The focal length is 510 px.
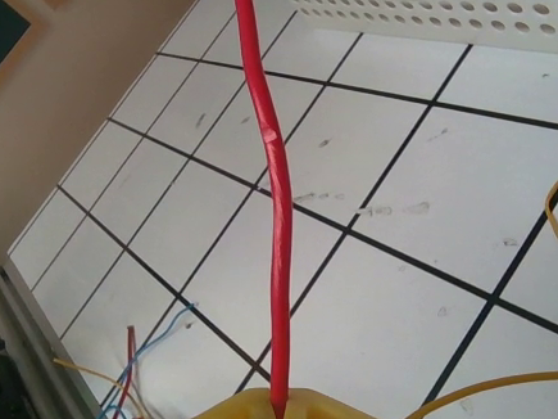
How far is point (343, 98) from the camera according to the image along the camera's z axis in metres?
0.382

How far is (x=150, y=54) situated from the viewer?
654mm

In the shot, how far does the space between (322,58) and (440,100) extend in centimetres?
12.9

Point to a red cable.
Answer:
(273, 175)

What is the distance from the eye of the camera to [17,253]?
0.569m

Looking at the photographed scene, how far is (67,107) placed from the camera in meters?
0.648

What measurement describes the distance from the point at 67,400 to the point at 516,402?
325 mm

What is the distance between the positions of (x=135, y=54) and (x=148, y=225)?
0.331 metres

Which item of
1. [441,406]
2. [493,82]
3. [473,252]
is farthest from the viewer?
[493,82]

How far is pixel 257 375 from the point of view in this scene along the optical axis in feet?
0.980

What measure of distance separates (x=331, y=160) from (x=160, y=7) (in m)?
0.449

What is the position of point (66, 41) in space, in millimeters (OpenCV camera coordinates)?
(-264, -207, 628)

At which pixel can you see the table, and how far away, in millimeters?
[438, 175], 299 millimeters

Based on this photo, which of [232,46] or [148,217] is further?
[232,46]

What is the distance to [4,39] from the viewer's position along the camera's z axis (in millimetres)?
587

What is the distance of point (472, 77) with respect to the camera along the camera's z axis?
322 mm

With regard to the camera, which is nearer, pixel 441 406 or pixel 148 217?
pixel 441 406

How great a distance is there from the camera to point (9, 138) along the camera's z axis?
618 mm

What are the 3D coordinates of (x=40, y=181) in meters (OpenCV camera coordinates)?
(-0.311, -0.036, 0.654)
